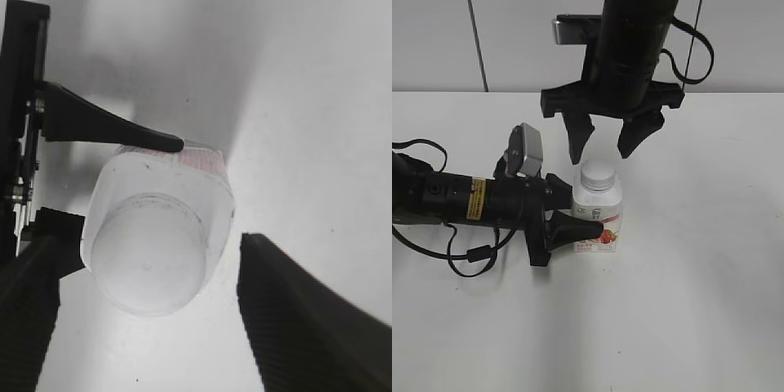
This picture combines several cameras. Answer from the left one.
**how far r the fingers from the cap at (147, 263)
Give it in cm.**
1.1 cm

